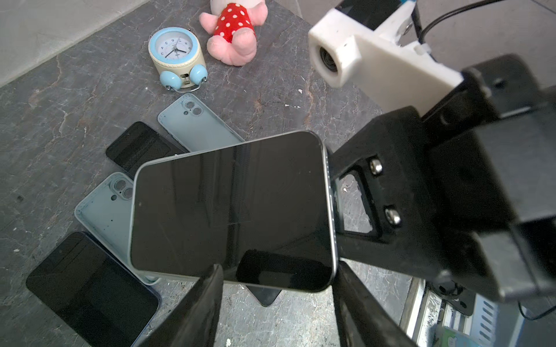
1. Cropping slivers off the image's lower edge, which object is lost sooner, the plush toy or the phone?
the phone
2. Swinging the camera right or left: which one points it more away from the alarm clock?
right
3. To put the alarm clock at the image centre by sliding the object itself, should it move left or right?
right
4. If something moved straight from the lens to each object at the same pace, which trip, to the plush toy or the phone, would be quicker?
the phone
